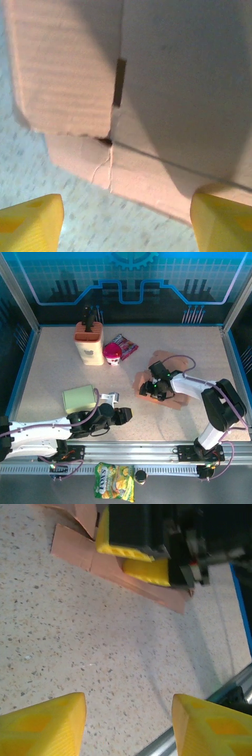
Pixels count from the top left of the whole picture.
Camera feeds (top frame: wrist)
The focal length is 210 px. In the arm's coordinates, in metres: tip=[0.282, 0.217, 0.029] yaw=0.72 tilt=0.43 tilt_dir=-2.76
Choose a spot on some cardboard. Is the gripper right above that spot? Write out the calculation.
Cardboard: pixel (180, 78)
Going straight down, the gripper lands at: (139, 183)
Gap right in the picture ≈ 0.017 m
Gap up in the picture ≈ 0.054 m
Picture right, in the arm's axes = (cos(yaw), sin(yaw)) = (cos(0.72), sin(0.72)) = (0.752, 0.659)
Picture up, in the arm's axes = (-sin(yaw), cos(yaw)) = (-0.659, 0.752)
Move = gap right × picture right + gap up × picture up = 0.017 × (0.752, 0.659) + 0.054 × (-0.659, 0.752) = (-0.023, 0.052) m
Target = tip + move = (0.282, 0.217) + (-0.023, 0.052) = (0.259, 0.269) m
Distance to move = √((-0.023)² + 0.052²) = 0.057 m
Lined up (within 0.02 m)? 0.057 ≥ 0.02, so no
